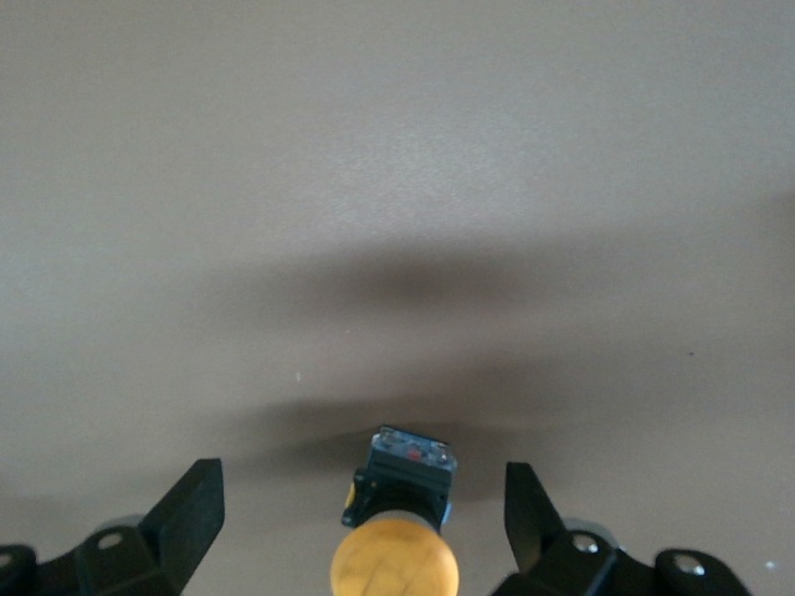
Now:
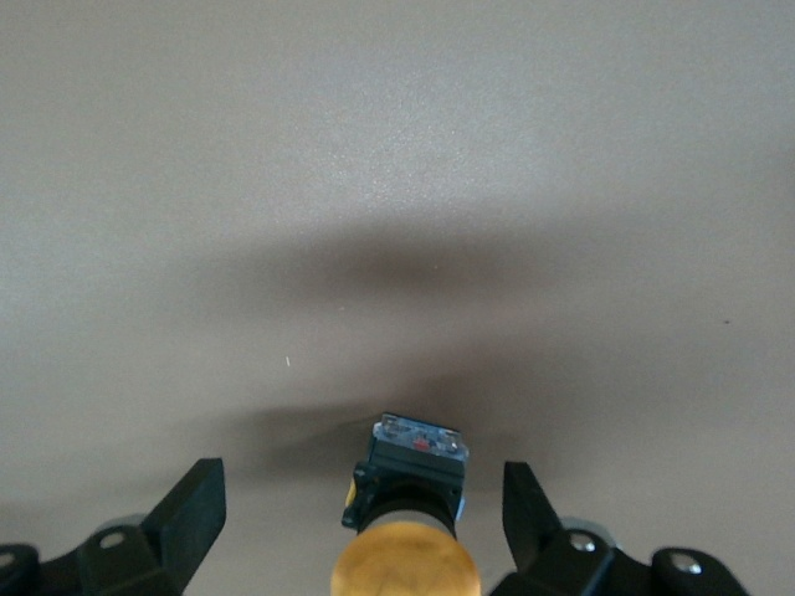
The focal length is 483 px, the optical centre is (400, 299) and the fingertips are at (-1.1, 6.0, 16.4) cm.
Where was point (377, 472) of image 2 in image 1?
[374, 477]
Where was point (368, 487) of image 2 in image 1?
[365, 490]
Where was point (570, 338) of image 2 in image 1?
[562, 352]
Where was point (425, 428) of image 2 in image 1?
[419, 441]
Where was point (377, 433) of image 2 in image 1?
[375, 444]
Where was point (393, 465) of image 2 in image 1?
[388, 472]
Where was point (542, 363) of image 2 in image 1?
[534, 375]
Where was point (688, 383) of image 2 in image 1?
[676, 393]
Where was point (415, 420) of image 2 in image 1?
[410, 433]
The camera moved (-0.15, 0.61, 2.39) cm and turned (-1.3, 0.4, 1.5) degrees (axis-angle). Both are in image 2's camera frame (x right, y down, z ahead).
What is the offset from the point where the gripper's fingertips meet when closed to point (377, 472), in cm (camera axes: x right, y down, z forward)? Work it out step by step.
In image 1: (374, 477)
Lens distortion: small
With the camera's turn undone = (374, 477) rotated by (1.3, -0.4, -1.5) degrees = (375, 465)
Shift in y = 465 - 472 = -7 px, too small to triangulate
Depth ≈ 16.1 cm
Right of the camera = (x - centre x) × depth / focal length = (377 - 400) × 16.1 / 483 = -0.8 cm
Down from the camera = (y - centre y) × depth / focal length = (472 - 299) × 16.1 / 483 = 5.8 cm
From the fingertips = (right, down, depth) - fingertips = (-0.8, 5.8, 16.1) - (-1.1, 6.0, 16.4) = (0.3, -0.2, -0.3) cm
Would closing now pinch that exact spot? yes
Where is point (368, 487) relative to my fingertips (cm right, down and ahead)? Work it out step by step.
In image 1: (365, 490)
Lens distortion: small
With the camera's turn undone = (365, 490) rotated by (1.3, -0.4, -1.5) degrees = (367, 478)
Shift in y = 478 - 487 = -9 px, too small to triangulate
Depth ≈ 16.1 cm
Right of the camera = (x - centre x) × depth / focal length = (368 - 400) × 16.1 / 483 = -1.1 cm
Down from the camera = (y - centre y) × depth / focal length = (487 - 299) × 16.1 / 483 = 6.3 cm
From the fingertips = (right, down, depth) - fingertips = (-1.1, 6.3, 16.1) - (-1.1, 6.0, 16.4) = (0.0, 0.3, -0.3) cm
Would closing now pinch that exact spot? yes
